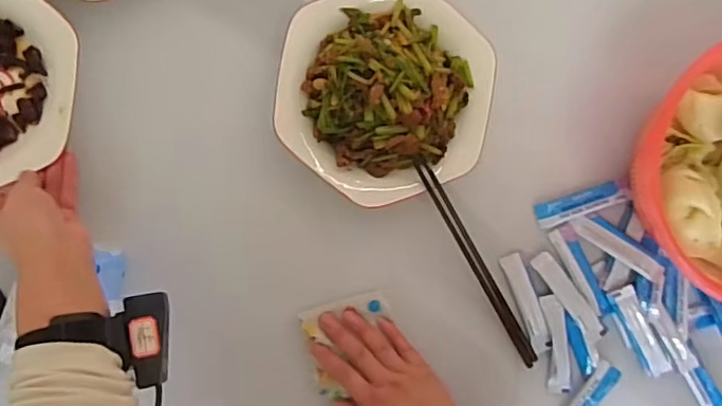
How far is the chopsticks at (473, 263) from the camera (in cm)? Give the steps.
Edge pixels: (421, 164), (533, 364)
Actual size ≈ 22.7 cm
Size in the image = sqrt((533 - 421)^2 + (364 - 164)^2) = 229 px
Focal length ≈ 600 px
Depth = focal length * actual size / size in the image = 600 * 22.7 / 229 = 59.5 cm
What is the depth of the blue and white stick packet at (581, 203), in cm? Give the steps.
Edge pixels: (535, 219), (627, 189)
Actual size ≈ 9.9 cm
Size in the image = sqrt((627 - 535)^2 + (219 - 189)^2) = 97 px
Depth = focal length * actual size / size in the image = 600 * 9.9 / 97 = 61.2 cm
